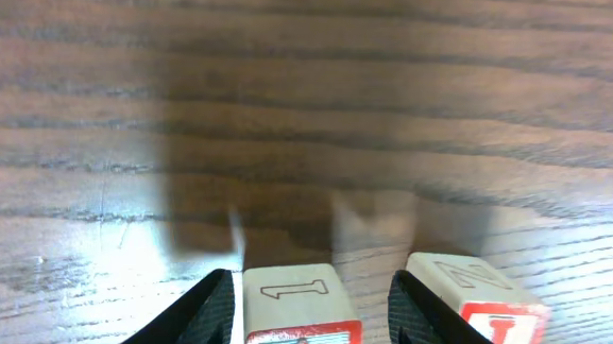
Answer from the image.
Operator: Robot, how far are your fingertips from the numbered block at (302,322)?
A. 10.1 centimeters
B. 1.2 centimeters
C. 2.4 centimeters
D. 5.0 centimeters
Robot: B
